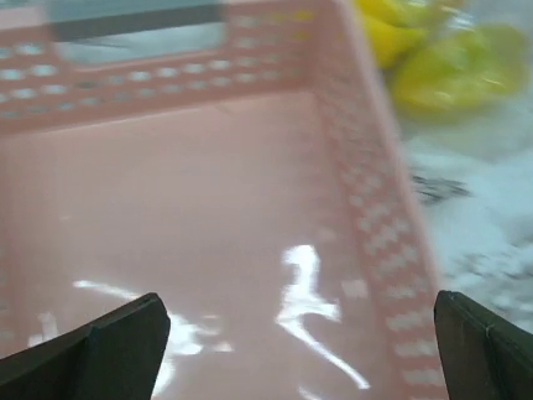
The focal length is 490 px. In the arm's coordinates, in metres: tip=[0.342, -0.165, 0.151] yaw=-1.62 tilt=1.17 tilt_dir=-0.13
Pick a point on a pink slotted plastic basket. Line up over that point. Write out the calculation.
Pink slotted plastic basket: at (381, 223)
Spot straight below the gripper: (267, 341)
Offset right in the image ≈ 0.056 m
Offset up in the image ≈ 0.059 m
Image right, in the arm's axes = (cos(yaw), sin(yaw)) = (cos(-1.62), sin(-1.62)) = (-0.049, -0.999)
Image up, in the arm's axes = (-sin(yaw), cos(yaw)) = (0.999, -0.049)
Move = offset right × image right + offset up × image up = 0.056 × (-0.049, -0.999) + 0.059 × (0.999, -0.049) = (0.056, -0.059) m
New position = tip + move = (0.342, -0.165) + (0.056, -0.059) = (0.398, -0.224) m
Length of the move = √(0.056² + (-0.059)²) = 0.081 m
Lined up before the move (within 0.02 m)? 0.081 ≥ 0.02, so no
